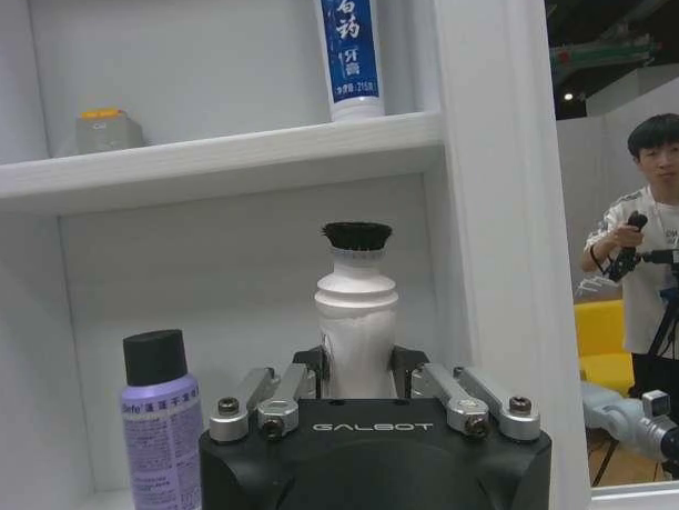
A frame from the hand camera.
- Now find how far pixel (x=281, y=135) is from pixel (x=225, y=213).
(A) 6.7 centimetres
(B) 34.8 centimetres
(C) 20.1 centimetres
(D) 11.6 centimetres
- D
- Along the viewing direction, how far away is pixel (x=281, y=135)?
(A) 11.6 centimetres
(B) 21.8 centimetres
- B
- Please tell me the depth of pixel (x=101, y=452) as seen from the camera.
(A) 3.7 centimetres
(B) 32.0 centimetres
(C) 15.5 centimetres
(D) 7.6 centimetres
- B
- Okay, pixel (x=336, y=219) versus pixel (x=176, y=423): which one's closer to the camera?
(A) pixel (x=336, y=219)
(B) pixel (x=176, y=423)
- B
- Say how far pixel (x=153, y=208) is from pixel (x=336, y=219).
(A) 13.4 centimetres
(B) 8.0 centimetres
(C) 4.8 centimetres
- A
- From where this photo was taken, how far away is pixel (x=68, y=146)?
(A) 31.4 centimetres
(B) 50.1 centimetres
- A
